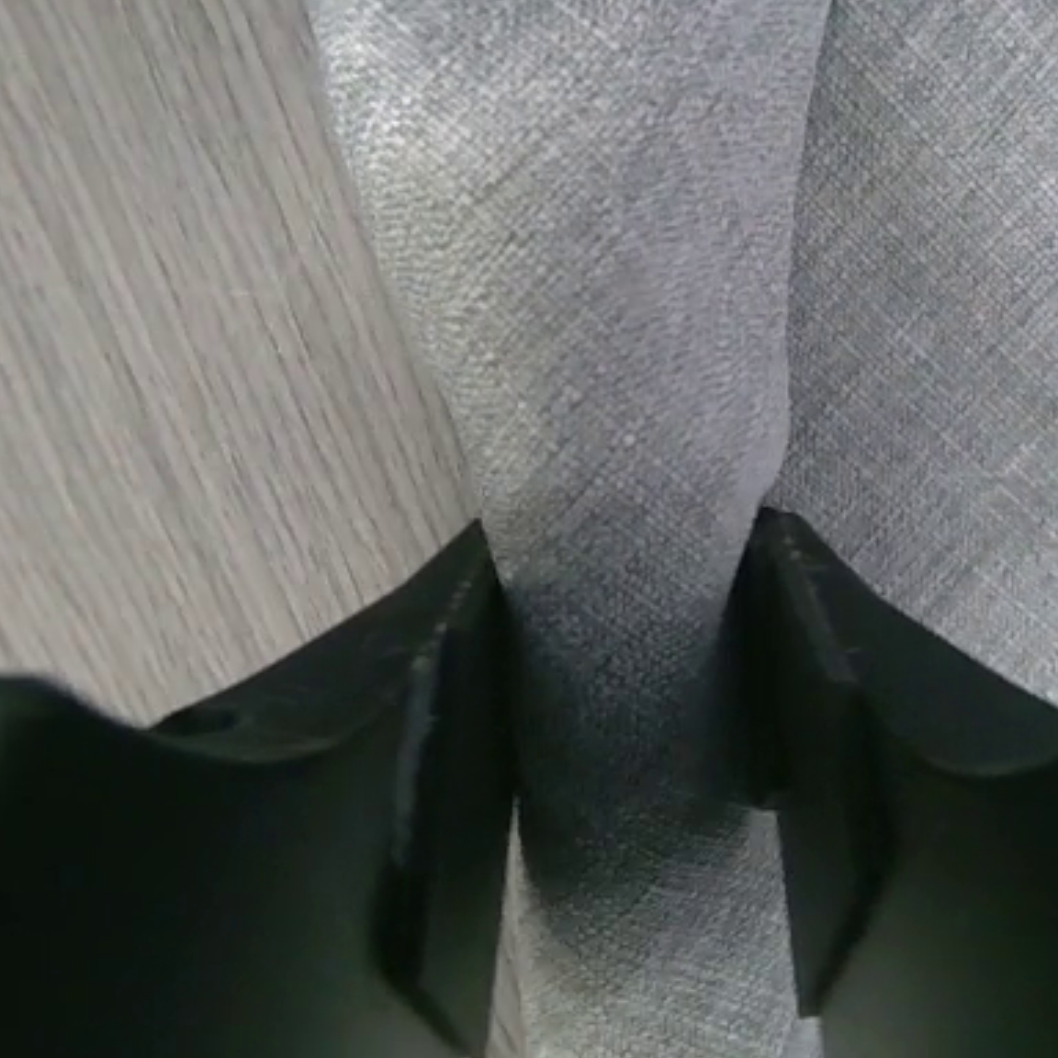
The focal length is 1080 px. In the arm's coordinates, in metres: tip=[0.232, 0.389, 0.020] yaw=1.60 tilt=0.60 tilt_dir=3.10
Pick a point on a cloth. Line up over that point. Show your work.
Cloth: at (1012, 130)
Going straight down, the gripper lands at: (645, 536)
Gap right in the picture ~ 0.046 m
Gap up in the picture ~ 0.056 m
Picture right, in the arm's axes = (cos(yaw), sin(yaw)) = (cos(1.60), sin(1.60)) = (-0.029, 1.000)
Picture up, in the arm's axes = (-sin(yaw), cos(yaw)) = (-1.000, -0.029)
Move = gap right * picture right + gap up * picture up = 0.046 * (-0.029, 1.000) + 0.056 * (-1.000, -0.029) = (-0.057, 0.044) m
Goal = tip + move = (0.232, 0.389) + (-0.057, 0.044) = (0.175, 0.433) m
Distance to move = sqrt((-0.057)**2 + 0.044**2) = 0.072 m
Already lined up (within 0.02 m)? 0.072 >= 0.02, so no
